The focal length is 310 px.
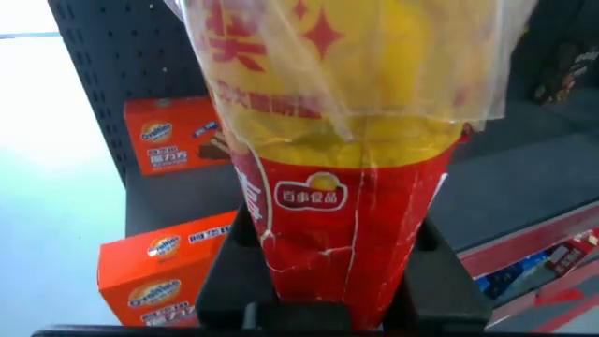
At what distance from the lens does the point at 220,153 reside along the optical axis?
0.493 meters

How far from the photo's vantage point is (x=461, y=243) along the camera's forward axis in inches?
16.38

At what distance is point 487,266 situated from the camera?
1.443 feet

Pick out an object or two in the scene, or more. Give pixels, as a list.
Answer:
- chip can (351,215)
